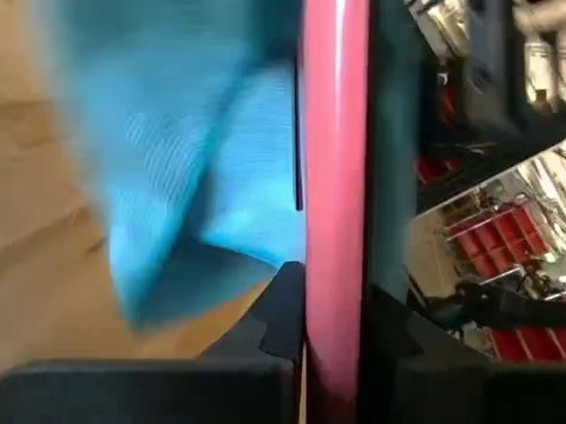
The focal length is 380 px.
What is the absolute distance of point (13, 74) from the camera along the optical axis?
241 mm

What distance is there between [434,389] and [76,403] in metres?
0.04

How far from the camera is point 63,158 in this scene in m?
0.24

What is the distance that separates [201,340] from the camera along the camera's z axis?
0.859 ft

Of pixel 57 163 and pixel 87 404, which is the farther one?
pixel 57 163

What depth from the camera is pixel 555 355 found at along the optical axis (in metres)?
3.71

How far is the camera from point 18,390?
0.04 meters

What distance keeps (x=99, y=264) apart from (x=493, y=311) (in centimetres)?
71.6

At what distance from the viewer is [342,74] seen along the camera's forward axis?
6.1cm

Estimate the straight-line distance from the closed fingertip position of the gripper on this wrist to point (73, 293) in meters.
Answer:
0.16

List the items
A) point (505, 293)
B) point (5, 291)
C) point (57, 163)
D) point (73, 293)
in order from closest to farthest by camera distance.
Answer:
point (5, 291)
point (73, 293)
point (57, 163)
point (505, 293)

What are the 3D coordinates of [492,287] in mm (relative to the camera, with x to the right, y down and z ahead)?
(401, 146, 731)

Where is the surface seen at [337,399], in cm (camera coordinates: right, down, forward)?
(1.1, 3.6, 7.4)

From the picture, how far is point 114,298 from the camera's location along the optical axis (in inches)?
8.78

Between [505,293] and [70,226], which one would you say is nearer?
[70,226]

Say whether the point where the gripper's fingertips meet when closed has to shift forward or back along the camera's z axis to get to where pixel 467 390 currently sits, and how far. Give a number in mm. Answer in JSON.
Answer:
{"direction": "back", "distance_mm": 67}

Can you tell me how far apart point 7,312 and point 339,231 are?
7.04 inches

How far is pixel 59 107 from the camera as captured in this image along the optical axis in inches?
10.26

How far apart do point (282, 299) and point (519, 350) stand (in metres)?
4.89

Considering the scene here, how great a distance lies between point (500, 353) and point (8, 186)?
4.93 meters

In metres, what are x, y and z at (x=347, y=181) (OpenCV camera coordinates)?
(0.011, -0.005, 0.065)

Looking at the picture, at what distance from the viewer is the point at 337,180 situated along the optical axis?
6.5cm

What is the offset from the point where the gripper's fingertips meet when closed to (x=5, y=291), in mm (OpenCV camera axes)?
(-140, 18, 67)

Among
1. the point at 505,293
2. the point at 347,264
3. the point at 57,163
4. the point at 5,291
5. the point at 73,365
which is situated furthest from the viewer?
the point at 505,293

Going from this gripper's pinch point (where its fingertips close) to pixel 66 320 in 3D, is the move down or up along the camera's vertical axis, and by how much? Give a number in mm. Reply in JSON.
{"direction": "down", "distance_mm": 36}

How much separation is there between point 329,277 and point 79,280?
189mm

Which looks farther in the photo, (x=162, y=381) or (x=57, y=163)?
(x=57, y=163)
